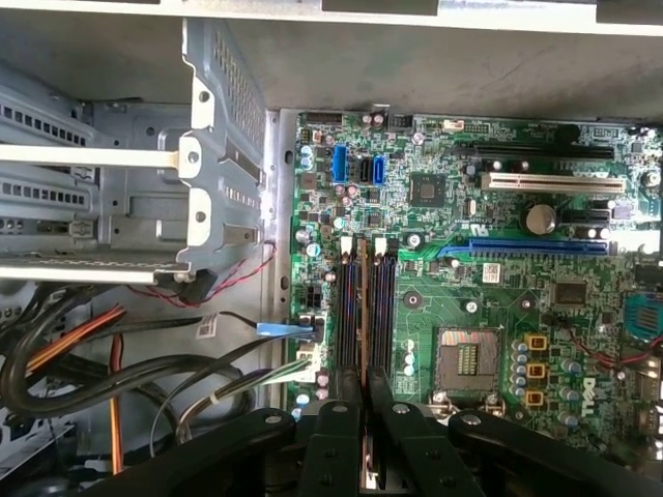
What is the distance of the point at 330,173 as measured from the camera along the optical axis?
0.866 ft

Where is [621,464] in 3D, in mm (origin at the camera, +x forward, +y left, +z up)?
(271, -194, -142)

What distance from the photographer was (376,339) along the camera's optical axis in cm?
26.4

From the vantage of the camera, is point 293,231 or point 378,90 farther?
point 293,231

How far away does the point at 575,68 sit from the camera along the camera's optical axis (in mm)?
196

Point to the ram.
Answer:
[365, 312]

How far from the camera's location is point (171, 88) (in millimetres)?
239

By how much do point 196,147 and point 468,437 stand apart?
109 millimetres

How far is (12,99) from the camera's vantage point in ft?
0.65

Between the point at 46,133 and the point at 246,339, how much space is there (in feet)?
0.55

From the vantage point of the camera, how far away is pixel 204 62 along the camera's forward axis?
0.14 metres

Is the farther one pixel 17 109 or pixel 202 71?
pixel 17 109

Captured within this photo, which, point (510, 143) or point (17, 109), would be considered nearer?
point (17, 109)

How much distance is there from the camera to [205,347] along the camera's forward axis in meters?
0.28

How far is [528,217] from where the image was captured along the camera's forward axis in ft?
0.86

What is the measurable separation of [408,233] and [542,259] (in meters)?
0.09

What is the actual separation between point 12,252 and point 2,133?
0.06 meters

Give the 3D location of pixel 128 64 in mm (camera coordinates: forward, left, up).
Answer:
(203, 102, 94)
